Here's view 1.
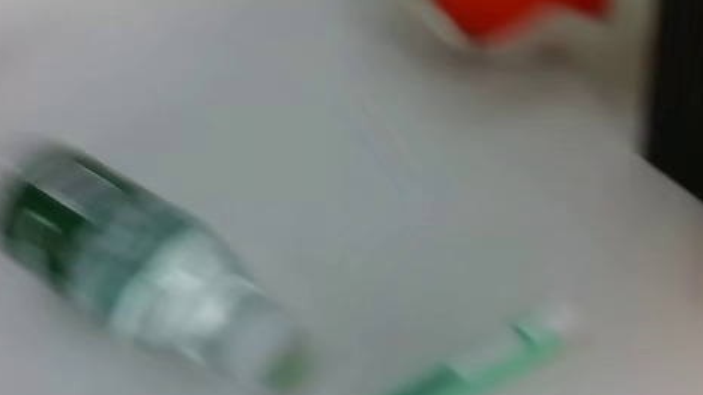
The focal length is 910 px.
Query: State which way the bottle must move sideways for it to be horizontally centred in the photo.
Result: right
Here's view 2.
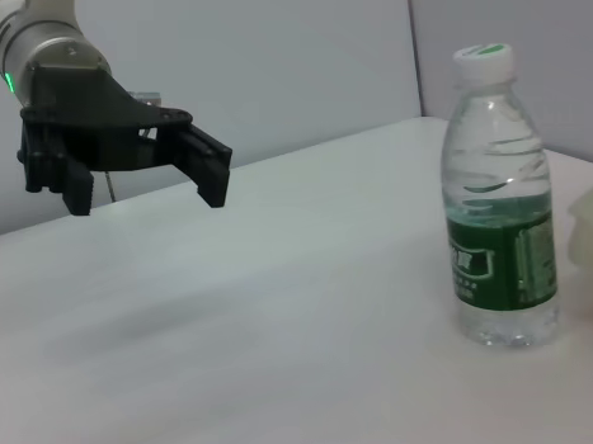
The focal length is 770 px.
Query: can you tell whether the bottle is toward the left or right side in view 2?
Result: right
